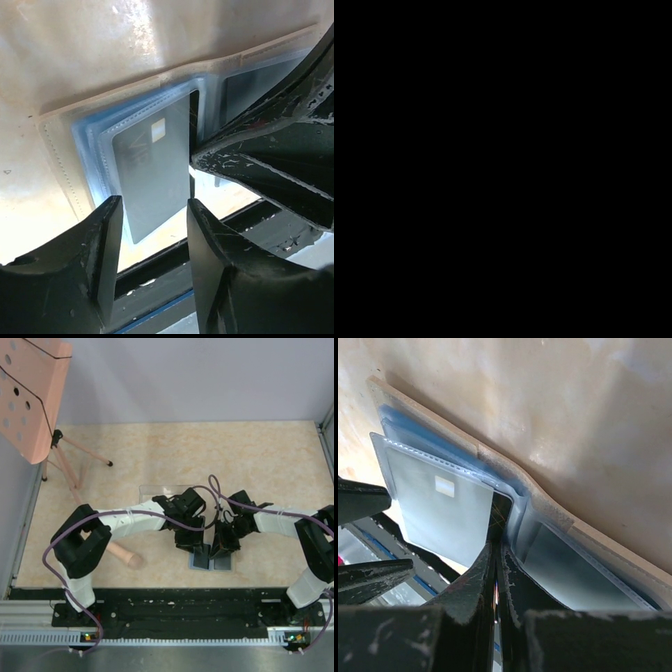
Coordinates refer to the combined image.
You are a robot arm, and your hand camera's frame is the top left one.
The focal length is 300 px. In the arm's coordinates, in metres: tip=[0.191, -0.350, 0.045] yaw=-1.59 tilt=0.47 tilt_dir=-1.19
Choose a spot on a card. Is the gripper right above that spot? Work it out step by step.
Card: pixel (152, 175)
Spot straight below the gripper: (136, 180)
Gap right in the image ≈ 0.009 m
Gap up in the image ≈ -0.001 m
Image right, in the arm's axes = (cos(yaw), sin(yaw)) = (cos(-1.59), sin(-1.59)) = (-0.019, -1.000)
Image up, in the arm's axes = (-sin(yaw), cos(yaw)) = (1.000, -0.019)
Move = gap right × image right + gap up × image up = 0.009 × (-0.019, -1.000) + (-0.001) × (1.000, -0.019) = (-0.001, -0.009) m
New position = tip + move = (0.191, -0.350) + (-0.001, -0.009) = (0.190, -0.359) m
Distance to move = √((-0.001)² + (-0.009)²) = 0.009 m
Lined up (within 0.02 m)? 0.009 < 0.02, so yes
